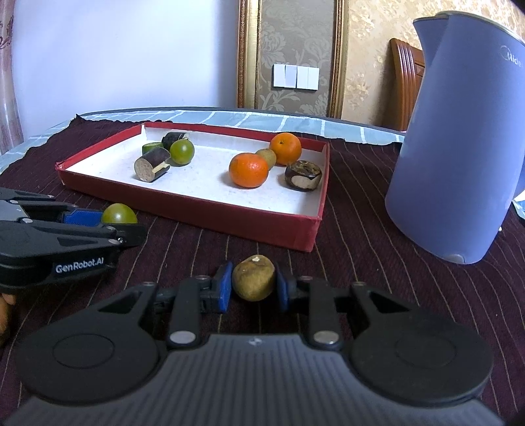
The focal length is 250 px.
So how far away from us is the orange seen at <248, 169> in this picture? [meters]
The depth of the orange seen at <248, 169> is 0.251 meters.
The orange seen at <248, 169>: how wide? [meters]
The width of the orange seen at <248, 169> is 0.042 meters.
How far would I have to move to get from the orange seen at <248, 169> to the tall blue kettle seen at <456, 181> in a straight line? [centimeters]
Measured in 3D, the distance from the orange seen at <248, 169> to the tall blue kettle seen at <456, 181> is 20.2 centimeters.
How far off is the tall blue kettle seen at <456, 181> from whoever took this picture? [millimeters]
The camera is separated from the tall blue kettle seen at <456, 181> by 152 millimeters.
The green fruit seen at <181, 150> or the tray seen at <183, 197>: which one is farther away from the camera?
Of the two, the green fruit seen at <181, 150> and the tray seen at <183, 197>, the farther is the green fruit.
